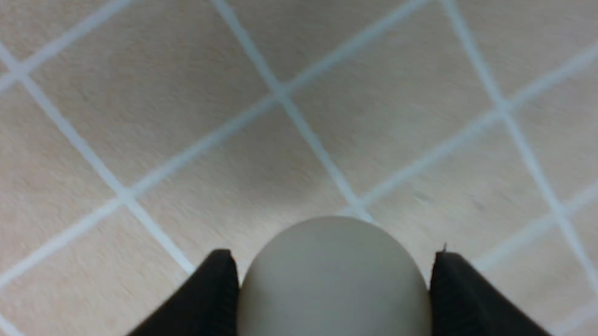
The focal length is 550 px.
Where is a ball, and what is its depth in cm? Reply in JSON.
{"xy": [334, 311], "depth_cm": 9.9}
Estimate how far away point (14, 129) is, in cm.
13.2
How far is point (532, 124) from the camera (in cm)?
15.4
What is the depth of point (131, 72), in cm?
13.3
